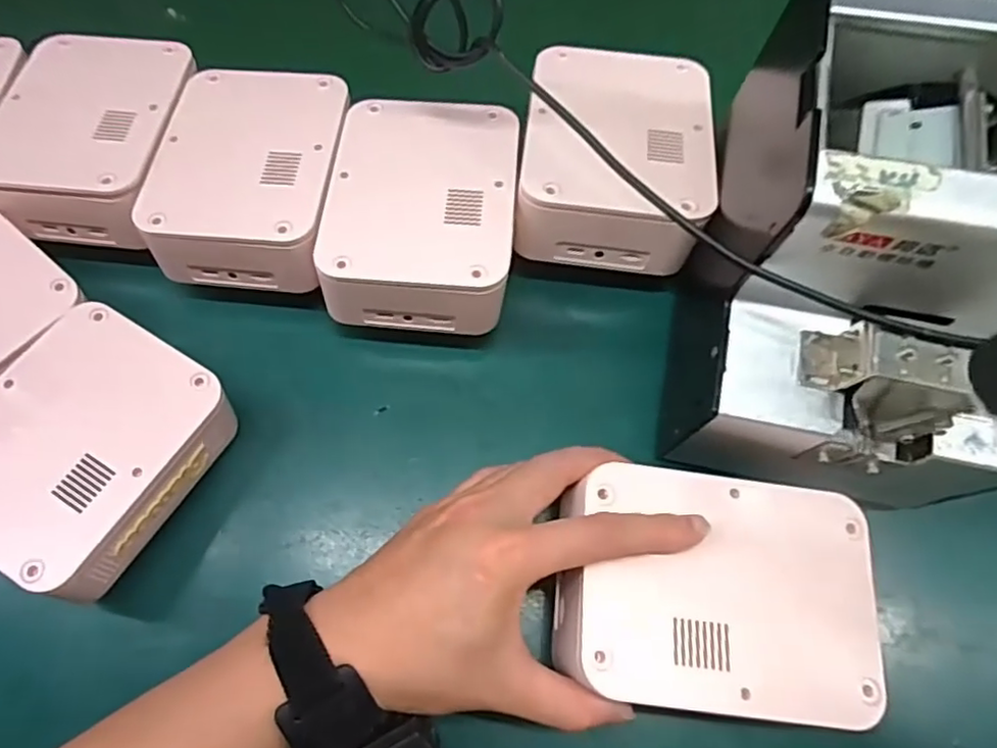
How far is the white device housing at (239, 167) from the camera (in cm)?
36.3
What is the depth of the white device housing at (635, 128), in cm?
35.5
